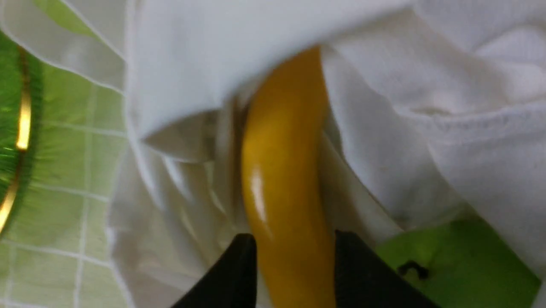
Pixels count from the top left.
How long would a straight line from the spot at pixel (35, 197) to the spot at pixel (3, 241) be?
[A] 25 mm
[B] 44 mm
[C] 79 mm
[B]
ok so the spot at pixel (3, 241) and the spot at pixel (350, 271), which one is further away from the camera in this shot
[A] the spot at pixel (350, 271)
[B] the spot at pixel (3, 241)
[B]
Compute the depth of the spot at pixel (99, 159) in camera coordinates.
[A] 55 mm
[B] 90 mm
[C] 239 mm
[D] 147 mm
[C]
